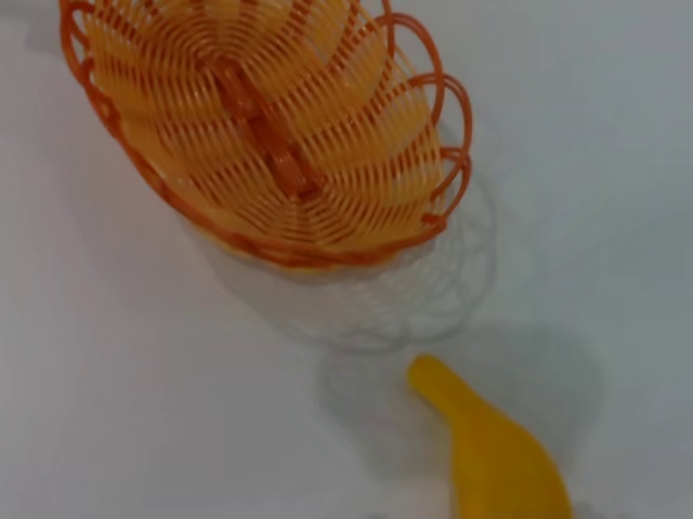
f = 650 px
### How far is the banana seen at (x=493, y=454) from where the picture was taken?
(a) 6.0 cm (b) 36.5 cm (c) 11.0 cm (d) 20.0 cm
d

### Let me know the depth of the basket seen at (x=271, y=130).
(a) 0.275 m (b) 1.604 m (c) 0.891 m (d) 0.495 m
a

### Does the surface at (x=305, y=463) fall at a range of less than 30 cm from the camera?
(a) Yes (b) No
a

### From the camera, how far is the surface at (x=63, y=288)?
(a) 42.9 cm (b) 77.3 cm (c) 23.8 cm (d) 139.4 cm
c

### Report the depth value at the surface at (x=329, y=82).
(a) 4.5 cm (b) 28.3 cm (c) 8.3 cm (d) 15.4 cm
b

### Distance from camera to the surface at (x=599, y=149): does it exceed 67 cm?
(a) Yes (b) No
b

